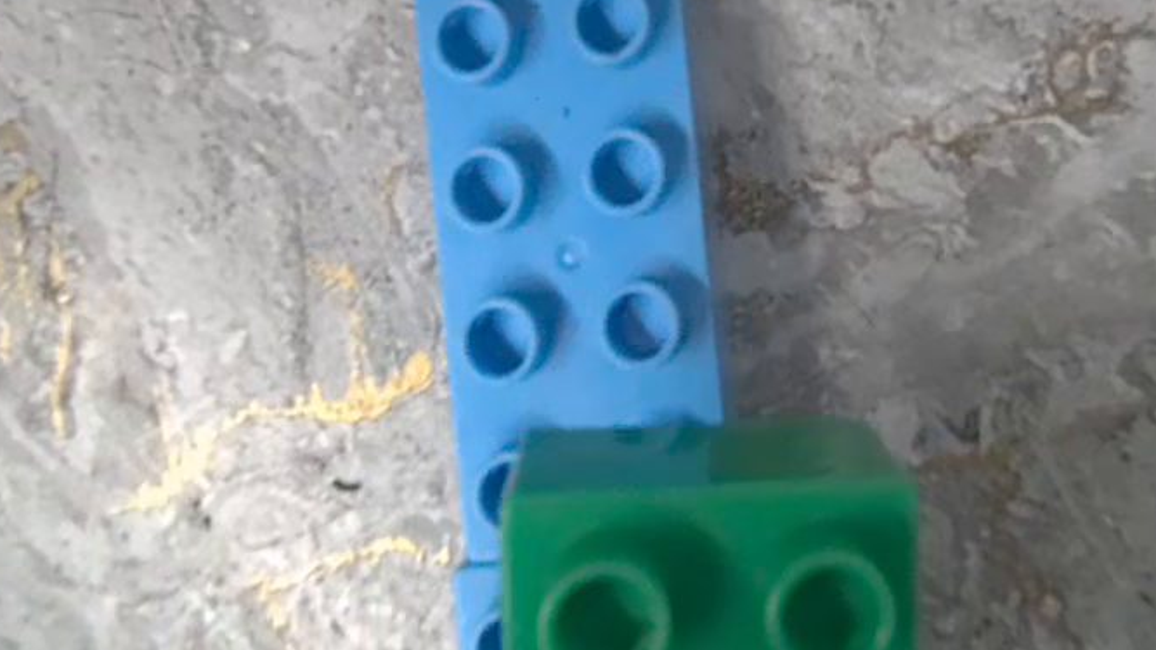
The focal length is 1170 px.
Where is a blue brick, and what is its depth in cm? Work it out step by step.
Position in the image: (555, 51)
Endpoints: (441, 266), (705, 244)
Size in the image = sqrt((705 - 441)**2 + (266 - 244)**2) = 265 px
True size ~ 3.0 cm
Depth = focal length * true size / size in the image = 1170 * 3.0 / 265 = 13.2 cm
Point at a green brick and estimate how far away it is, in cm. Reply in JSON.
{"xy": [704, 555], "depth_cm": 8.5}
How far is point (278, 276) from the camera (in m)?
0.15
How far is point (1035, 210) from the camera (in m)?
0.15
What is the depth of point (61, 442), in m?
0.16
